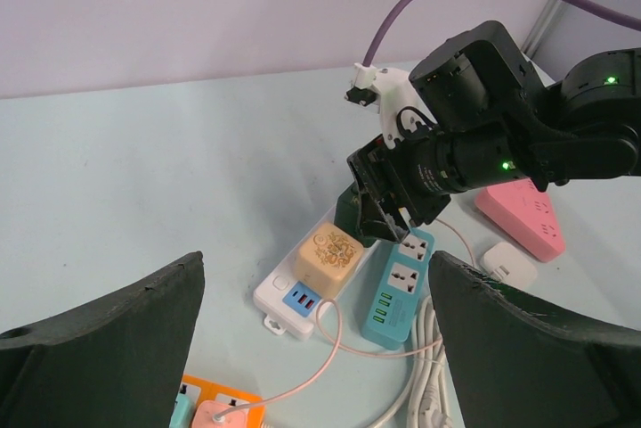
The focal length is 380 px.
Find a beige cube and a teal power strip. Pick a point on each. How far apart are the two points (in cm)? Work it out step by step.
Beige cube: pixel (331, 251), depth ≈ 40.4 cm
Teal power strip: pixel (386, 329), depth ≈ 42.5 cm
Difference in the image plane ≈ 10.8 cm
Depth difference = 42.5 − 40.4 = 2.1 cm
Distance = √(difference in the image plane² + depth difference²) = √(10.8² + 2.1²) = 11.0 cm
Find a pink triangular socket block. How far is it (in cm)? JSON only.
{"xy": [517, 207], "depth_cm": 54.1}
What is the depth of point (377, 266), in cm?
50.4
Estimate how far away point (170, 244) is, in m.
0.49
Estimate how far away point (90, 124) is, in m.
0.59
